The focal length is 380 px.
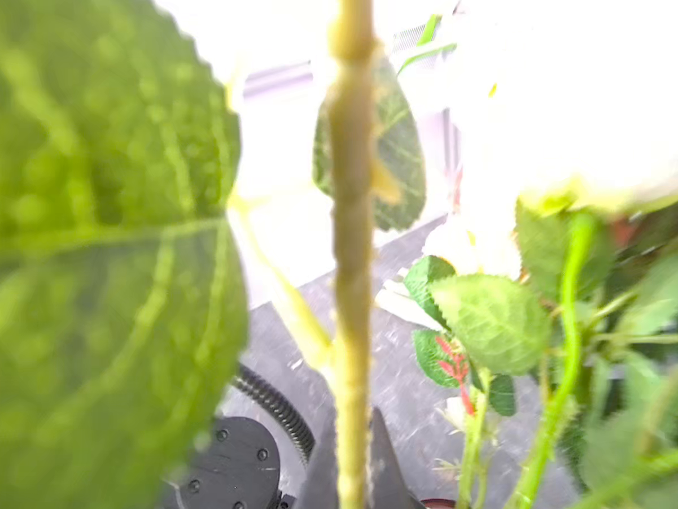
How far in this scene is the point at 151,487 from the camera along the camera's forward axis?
1.99 inches

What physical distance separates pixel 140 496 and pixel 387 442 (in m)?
0.054

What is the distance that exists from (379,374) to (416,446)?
4.34 inches

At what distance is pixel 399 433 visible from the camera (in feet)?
1.718

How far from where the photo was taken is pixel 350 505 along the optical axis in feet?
0.241

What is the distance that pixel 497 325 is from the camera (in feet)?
0.453

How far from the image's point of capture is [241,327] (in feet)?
0.210

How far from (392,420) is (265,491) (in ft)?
1.147

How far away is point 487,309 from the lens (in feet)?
0.454

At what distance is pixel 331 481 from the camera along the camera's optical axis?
0.078 m

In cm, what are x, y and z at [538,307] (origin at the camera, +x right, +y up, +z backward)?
(7.1, -1.7, -13.7)

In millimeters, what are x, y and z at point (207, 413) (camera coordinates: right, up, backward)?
(-19, -21, -58)

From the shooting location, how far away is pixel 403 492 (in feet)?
0.245

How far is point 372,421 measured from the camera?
9.3 centimetres

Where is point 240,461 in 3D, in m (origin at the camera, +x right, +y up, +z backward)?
(-0.056, -0.109, -0.228)
